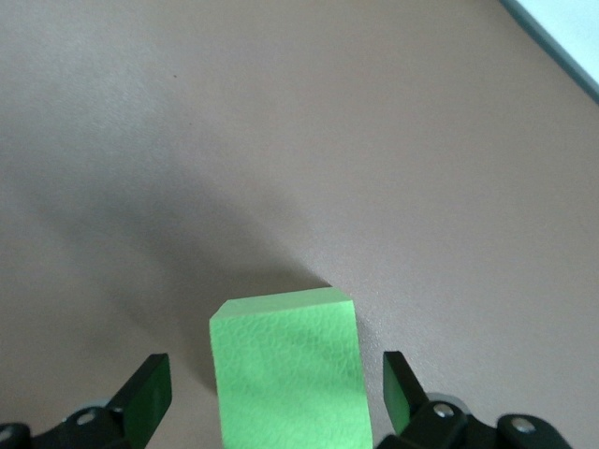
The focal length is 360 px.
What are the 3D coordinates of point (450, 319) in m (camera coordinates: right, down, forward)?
(0.087, 0.055, 0.210)

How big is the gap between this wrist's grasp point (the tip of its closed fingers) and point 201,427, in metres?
0.071

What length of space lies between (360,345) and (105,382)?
0.454 feet

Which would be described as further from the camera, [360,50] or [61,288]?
[360,50]

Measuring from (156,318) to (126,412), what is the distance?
0.085 m

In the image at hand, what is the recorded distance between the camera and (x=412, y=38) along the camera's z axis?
222 millimetres

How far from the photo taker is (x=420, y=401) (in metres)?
0.113

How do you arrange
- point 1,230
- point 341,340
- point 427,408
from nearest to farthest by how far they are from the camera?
1. point 427,408
2. point 341,340
3. point 1,230

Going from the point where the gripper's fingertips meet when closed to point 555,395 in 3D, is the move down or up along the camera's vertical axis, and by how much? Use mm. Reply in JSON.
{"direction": "down", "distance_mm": 41}

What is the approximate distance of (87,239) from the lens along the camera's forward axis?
19.4cm

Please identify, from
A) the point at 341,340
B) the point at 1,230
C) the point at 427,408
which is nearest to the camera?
the point at 427,408

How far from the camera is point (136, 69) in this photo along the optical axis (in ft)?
0.672

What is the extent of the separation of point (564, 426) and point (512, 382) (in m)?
0.041

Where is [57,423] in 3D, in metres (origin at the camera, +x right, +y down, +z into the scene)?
(-0.126, 0.102, 0.185)

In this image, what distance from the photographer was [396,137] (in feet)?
0.709

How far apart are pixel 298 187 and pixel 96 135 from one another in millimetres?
116

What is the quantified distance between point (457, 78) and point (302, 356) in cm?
19.0

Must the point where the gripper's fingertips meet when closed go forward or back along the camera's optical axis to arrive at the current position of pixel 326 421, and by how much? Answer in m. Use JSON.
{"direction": "back", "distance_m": 0.023}

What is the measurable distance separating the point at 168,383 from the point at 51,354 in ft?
0.277

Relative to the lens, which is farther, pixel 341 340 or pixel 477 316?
pixel 477 316

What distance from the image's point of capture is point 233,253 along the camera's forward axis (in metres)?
0.201

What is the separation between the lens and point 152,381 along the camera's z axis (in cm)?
13.1

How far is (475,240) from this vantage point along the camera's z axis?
216mm

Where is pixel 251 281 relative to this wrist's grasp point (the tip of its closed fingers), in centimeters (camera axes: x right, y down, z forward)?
(-1.7, -2.9, 3.7)

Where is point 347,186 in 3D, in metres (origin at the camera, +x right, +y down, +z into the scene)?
(0.027, -0.023, 0.211)

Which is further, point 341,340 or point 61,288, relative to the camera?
point 61,288

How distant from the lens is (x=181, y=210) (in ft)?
0.658
